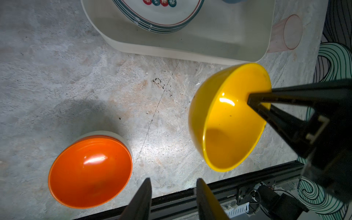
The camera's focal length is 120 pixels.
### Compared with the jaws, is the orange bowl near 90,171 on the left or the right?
Left

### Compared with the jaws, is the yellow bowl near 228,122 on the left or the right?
Right

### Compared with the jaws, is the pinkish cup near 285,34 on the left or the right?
Right

